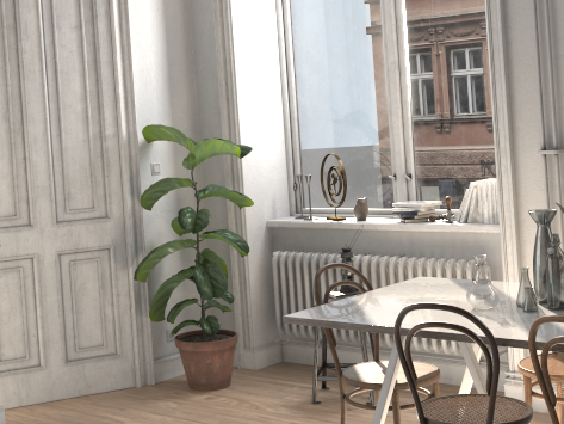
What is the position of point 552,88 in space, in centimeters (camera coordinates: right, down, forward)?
(136, -63, 547)

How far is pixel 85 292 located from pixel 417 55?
2.51 m

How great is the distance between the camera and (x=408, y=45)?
21.6 feet

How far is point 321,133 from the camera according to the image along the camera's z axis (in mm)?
7078

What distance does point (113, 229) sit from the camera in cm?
655

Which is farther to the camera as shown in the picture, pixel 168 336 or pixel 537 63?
pixel 168 336

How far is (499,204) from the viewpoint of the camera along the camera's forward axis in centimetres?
577

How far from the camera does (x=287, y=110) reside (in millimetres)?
7182

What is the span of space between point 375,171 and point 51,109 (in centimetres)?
209

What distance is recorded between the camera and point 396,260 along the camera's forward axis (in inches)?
251

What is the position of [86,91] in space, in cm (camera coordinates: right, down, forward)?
(-121, -74, 642)

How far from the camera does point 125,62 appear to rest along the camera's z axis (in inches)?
257

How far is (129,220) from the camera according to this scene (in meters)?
6.58

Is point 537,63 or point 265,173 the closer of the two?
point 537,63

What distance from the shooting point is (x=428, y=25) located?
6483mm

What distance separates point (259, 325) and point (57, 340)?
135 cm

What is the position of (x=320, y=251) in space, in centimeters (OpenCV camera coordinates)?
(24, 25, 690)

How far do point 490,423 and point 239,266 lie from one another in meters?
3.15

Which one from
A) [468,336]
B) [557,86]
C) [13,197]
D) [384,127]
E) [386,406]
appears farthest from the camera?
[384,127]

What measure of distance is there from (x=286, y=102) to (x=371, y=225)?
1.15m

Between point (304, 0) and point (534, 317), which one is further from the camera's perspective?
point (304, 0)

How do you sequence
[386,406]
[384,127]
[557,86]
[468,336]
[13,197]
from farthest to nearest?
1. [384,127]
2. [13,197]
3. [557,86]
4. [386,406]
5. [468,336]

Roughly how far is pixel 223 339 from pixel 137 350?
594 millimetres
